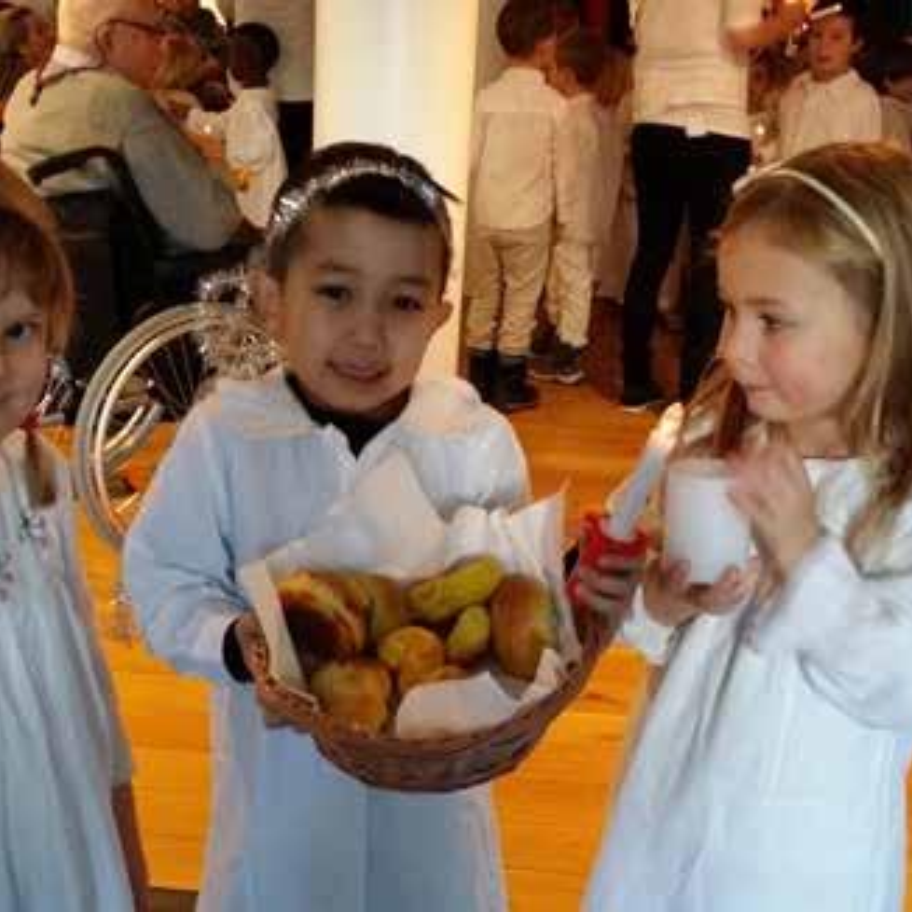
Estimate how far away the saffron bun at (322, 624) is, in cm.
118.1
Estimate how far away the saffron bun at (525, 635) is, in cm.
119.4
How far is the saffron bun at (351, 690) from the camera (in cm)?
115.6
